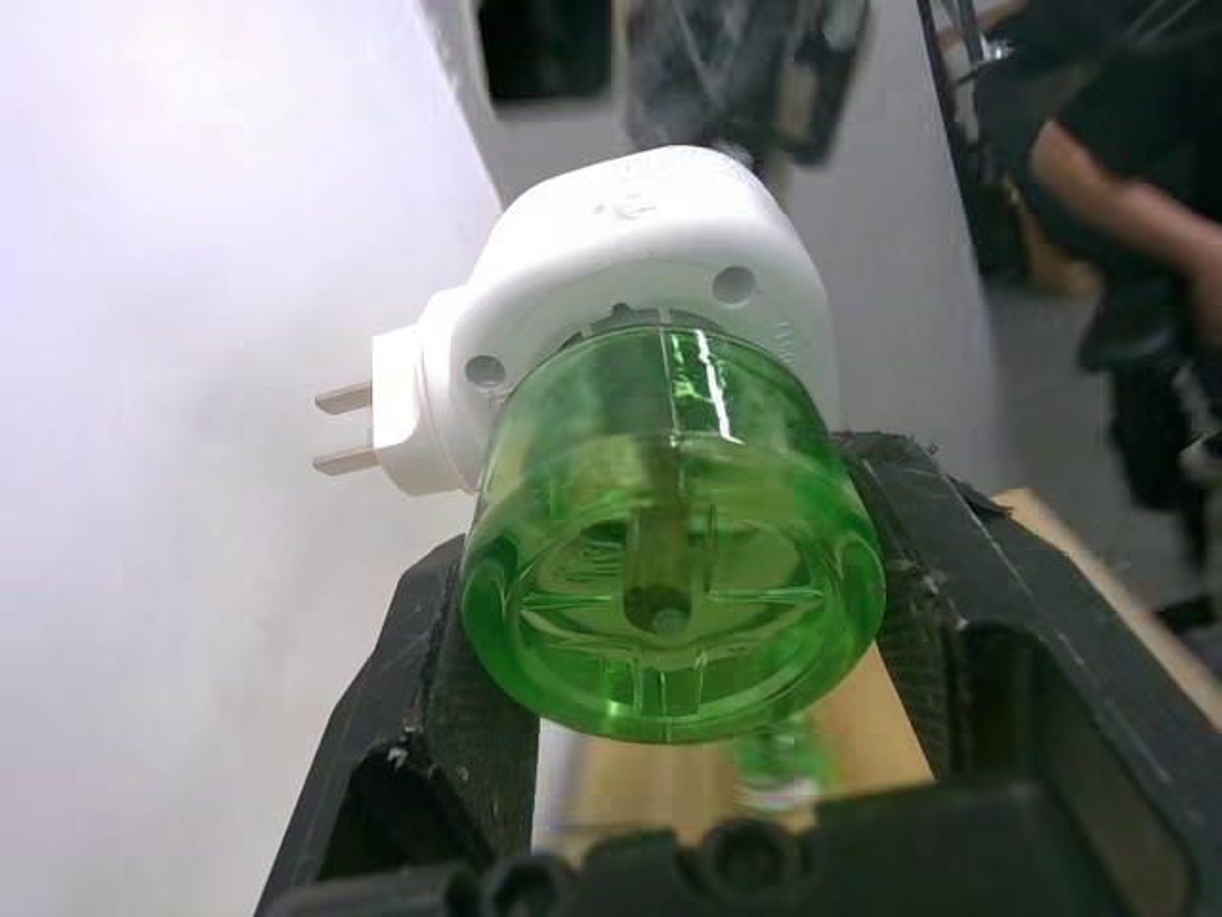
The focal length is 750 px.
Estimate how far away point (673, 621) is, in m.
0.075
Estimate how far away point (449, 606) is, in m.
0.077
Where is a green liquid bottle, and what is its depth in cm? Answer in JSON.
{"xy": [673, 572], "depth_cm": 7.2}
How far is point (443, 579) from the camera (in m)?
0.082
